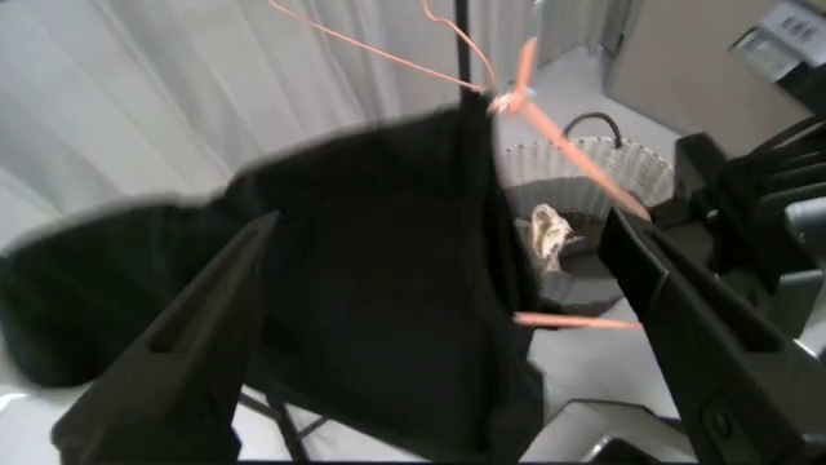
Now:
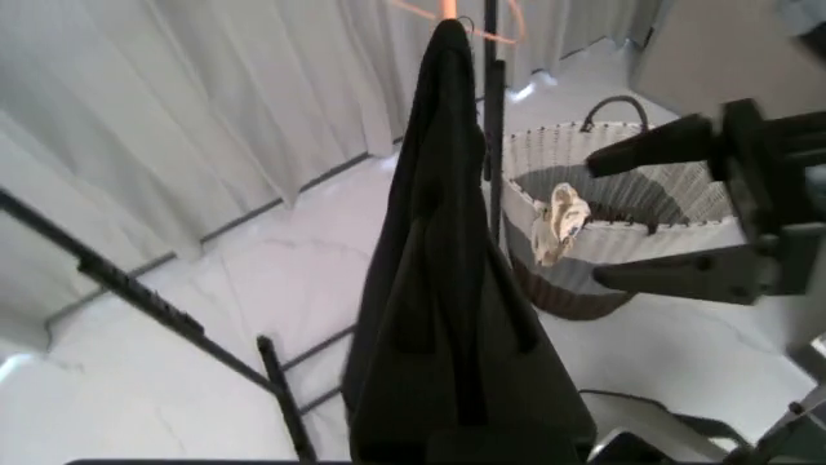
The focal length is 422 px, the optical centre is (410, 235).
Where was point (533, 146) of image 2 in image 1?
[514, 163]
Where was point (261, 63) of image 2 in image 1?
[242, 90]
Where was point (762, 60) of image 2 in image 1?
[726, 67]
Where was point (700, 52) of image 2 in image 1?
[668, 59]
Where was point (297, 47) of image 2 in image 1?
[277, 71]
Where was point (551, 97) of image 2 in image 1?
[531, 105]
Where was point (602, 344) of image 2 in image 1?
[589, 349]
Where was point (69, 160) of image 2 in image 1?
[52, 197]
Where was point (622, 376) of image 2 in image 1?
[610, 380]
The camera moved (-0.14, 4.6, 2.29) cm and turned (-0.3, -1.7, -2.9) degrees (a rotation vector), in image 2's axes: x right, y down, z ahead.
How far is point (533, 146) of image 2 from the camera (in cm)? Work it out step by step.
Match in image 1: (514, 163)
Lens distortion: small
With the camera's turn undone = (514, 163) rotated by (0.3, 1.7, 2.9) degrees = (531, 166)
Parallax in y = 166 − 146 = 20 px
Pixels from centre = 166 − 235 = -69 px
Depth = (focal length × move down − pixels from centre × move ahead) ÷ parallax = (422 × 4.6 − (-69) × 2.29) ÷ 20 = (1941.2 − (-158.01)) ÷ 20 = 2099.21 ÷ 20 = 105.0 cm
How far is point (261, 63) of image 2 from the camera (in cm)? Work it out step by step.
Match in image 1: (242, 90)
Lens distortion: small
With the camera's turn undone = (242, 90) rotated by (0.3, 1.7, 2.9) degrees = (264, 81)
Parallax in y = 81 − 63 = 18 px
Pixels from centre = 81 − 235 = -154 px
Depth = (focal length × move down − pixels from centre × move ahead) ÷ parallax = (422 × 4.6 − (-154) × 2.29) ÷ 18 = (1941.2 − (-352.66)) ÷ 18 = 2293.86 ÷ 18 = 127.4 cm
